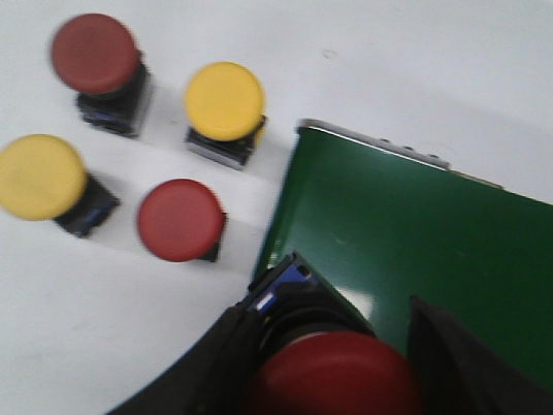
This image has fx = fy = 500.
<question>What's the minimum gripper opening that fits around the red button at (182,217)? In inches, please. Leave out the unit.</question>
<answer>1.5</answer>
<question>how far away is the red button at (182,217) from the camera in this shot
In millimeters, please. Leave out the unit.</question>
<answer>229</answer>
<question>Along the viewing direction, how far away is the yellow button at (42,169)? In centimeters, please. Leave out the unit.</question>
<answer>22.1</answer>
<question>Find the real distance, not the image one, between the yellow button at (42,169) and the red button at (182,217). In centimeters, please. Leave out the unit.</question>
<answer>6.2</answer>
